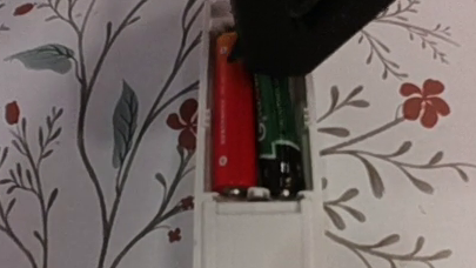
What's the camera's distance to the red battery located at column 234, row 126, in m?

I'd say 0.093 m.

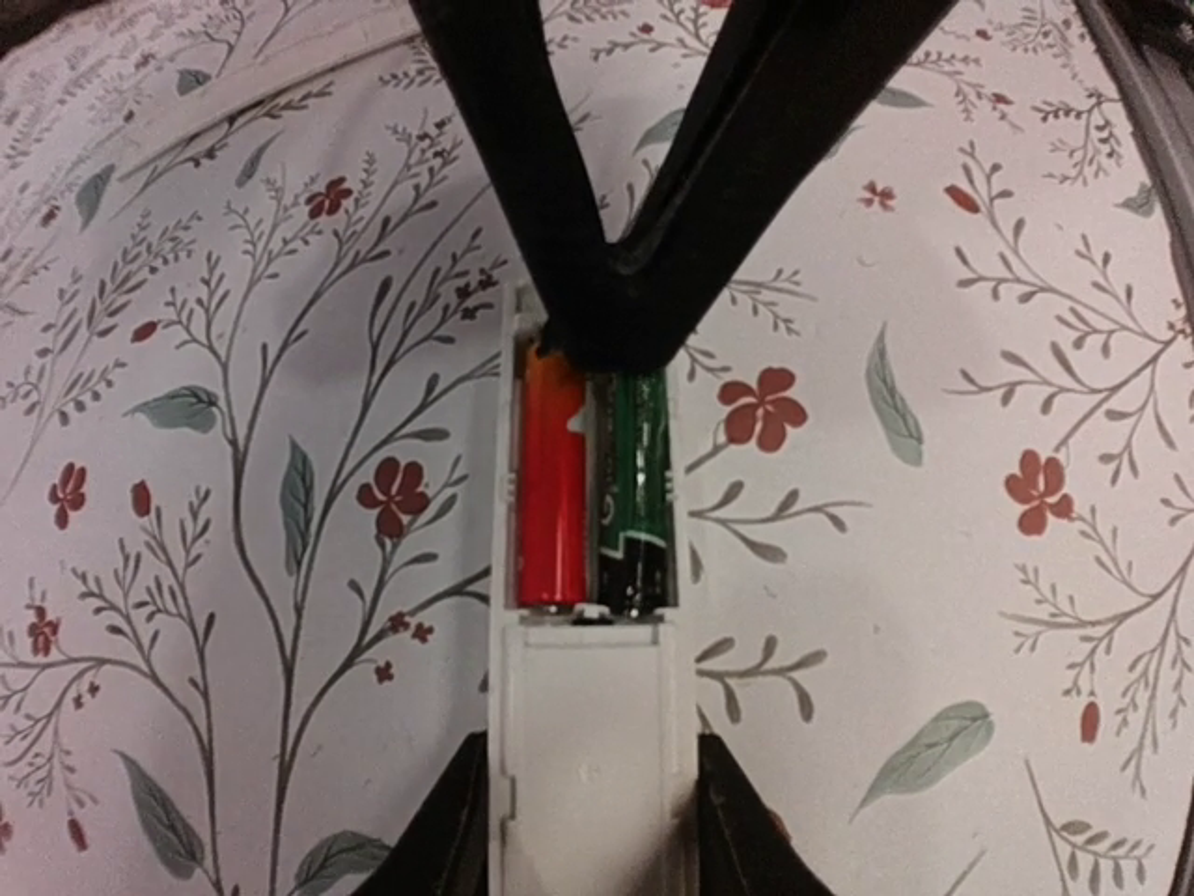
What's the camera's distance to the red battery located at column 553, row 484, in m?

I'd say 0.092 m.

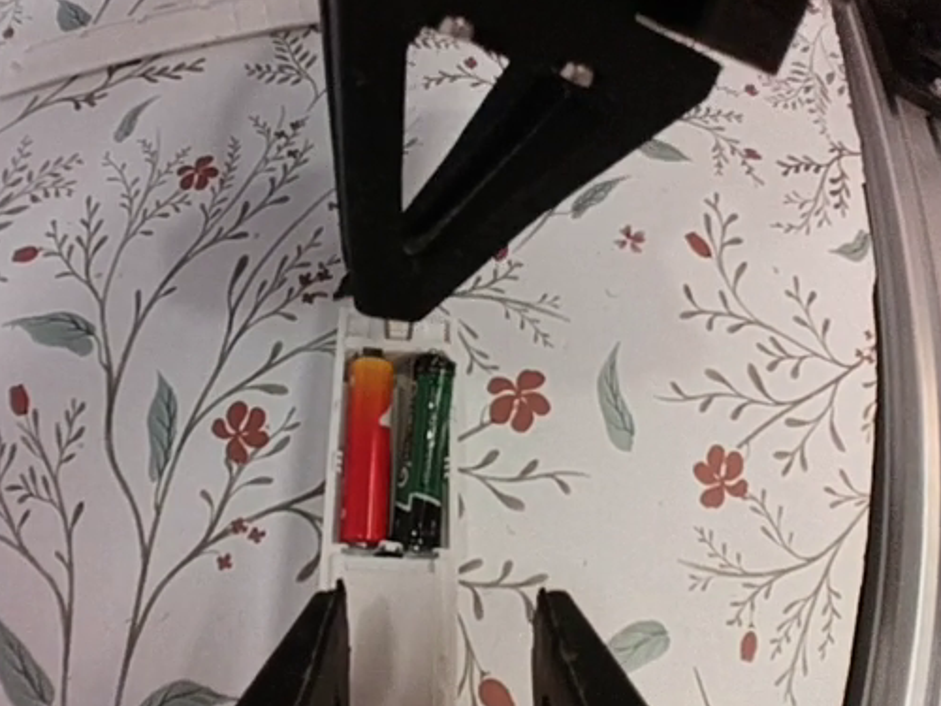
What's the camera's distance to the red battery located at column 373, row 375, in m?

I'd say 0.146 m.

